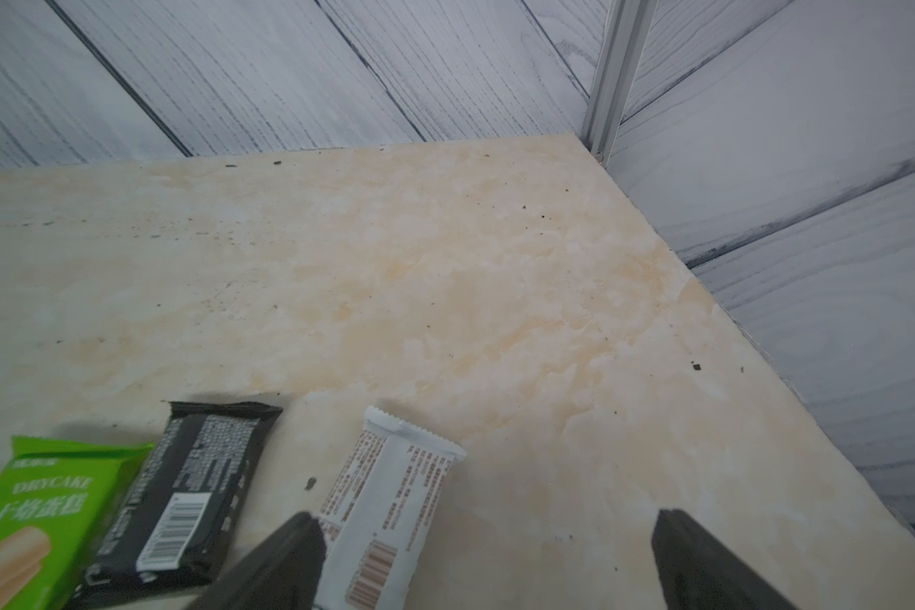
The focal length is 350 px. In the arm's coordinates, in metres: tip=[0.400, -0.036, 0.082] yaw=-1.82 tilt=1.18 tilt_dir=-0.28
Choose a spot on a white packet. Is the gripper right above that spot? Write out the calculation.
White packet: at (375, 515)
Spot straight below the gripper: (482, 557)
Offset right in the image ≈ -0.045 m
Offset up in the image ≈ 0.010 m
Image right, in the arm's axes = (cos(yaw), sin(yaw)) = (cos(-1.82), sin(-1.82)) = (-0.247, -0.969)
Image up, in the arm's axes = (-sin(yaw), cos(yaw)) = (0.969, -0.247)
Move = offset right × image right + offset up × image up = -0.045 × (-0.247, -0.969) + 0.010 × (0.969, -0.247) = (0.021, 0.041) m
Goal = tip + move = (0.400, -0.036) + (0.021, 0.041) = (0.421, 0.005) m
Distance to move = √(0.021² + 0.041²) = 0.046 m
Lined up (within 0.02 m)? 0.046 ≥ 0.02, so no
